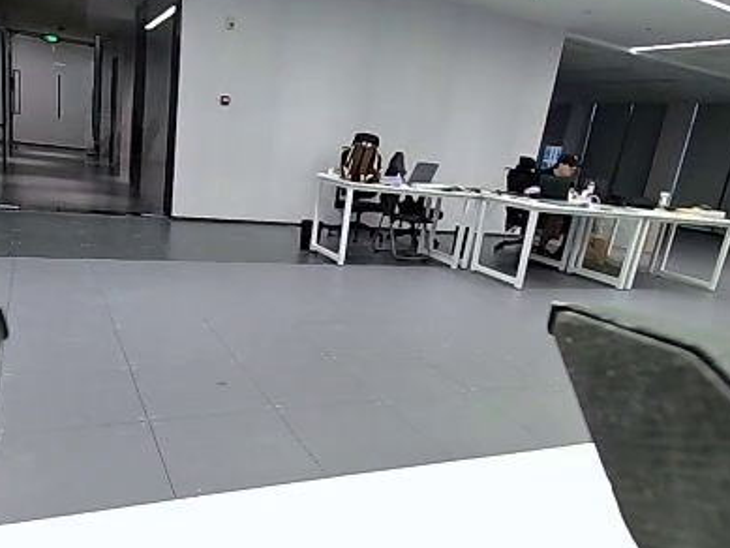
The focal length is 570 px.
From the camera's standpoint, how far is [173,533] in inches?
15.67

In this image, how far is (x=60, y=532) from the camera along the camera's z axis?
0.376m

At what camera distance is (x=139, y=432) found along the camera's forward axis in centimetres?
164.4

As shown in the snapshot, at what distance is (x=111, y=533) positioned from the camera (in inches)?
15.15

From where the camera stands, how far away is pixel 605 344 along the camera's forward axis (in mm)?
83

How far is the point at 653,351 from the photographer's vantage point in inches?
2.86

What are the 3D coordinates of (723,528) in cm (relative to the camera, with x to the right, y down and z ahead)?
(3.7, 2.6, 6.1)

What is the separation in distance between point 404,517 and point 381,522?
0.079 feet

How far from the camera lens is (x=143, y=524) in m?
0.400

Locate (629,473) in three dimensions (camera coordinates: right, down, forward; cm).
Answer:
(3.5, 2.7, 7.7)

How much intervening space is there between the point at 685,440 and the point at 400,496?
0.468m

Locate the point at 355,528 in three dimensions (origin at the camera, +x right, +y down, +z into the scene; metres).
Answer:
(-0.008, 0.204, 0.446)

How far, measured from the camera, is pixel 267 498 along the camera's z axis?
46.1 centimetres

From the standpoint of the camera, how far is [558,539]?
1.595 feet
